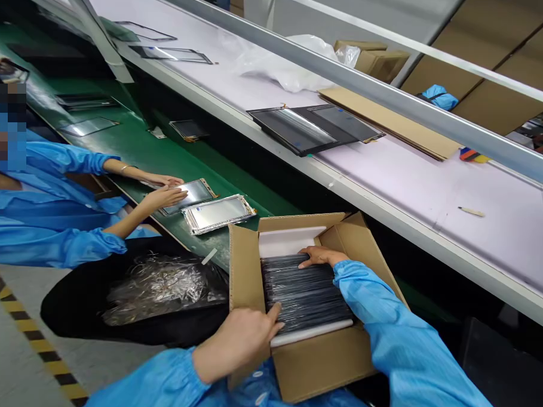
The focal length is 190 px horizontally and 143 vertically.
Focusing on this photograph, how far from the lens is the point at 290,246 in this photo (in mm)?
764

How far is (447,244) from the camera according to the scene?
1.039 ft

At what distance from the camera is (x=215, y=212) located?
1.053 metres

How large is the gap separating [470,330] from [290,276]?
43.6 cm

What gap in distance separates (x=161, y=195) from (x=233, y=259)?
0.474 meters

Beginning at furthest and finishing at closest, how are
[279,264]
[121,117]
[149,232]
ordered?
1. [121,117]
2. [149,232]
3. [279,264]

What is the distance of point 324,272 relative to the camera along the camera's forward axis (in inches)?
22.47

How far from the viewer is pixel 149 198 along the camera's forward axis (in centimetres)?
72.6

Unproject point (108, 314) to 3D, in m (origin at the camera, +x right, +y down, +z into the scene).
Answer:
(-0.683, 0.638, 0.975)

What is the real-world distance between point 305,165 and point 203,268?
0.855 m

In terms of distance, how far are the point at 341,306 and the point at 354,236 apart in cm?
26.2

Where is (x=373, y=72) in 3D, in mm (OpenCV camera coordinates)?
(579, -989, 929)

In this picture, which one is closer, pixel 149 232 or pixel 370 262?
pixel 370 262

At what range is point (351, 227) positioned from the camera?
20.65 inches

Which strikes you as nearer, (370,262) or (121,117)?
(370,262)

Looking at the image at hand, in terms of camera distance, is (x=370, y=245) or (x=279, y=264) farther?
(x=279, y=264)

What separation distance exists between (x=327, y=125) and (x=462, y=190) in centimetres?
44.5

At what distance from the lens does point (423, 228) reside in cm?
33.4

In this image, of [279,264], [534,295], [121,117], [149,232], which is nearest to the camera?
[534,295]

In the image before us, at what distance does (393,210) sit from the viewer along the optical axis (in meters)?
0.359

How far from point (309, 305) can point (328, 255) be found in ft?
0.645

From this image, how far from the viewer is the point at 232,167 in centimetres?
101.1

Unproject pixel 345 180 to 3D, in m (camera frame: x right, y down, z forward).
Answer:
(0.170, -0.069, 0.397)
